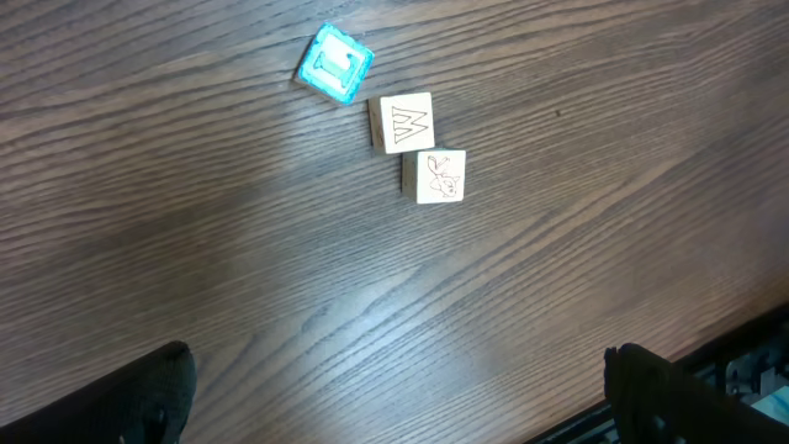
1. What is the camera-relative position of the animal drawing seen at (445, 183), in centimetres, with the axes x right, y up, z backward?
[2.9, 2.3, -23.4]
